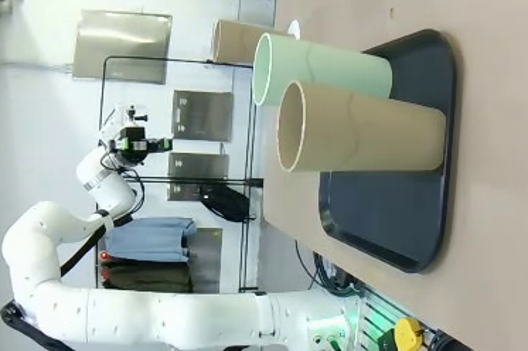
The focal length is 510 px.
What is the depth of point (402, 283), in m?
0.581
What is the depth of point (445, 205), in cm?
49.5
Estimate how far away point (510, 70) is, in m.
0.410
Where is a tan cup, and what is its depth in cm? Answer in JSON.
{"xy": [333, 128], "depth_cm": 44.0}
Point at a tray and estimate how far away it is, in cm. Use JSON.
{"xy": [387, 215], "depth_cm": 61.9}
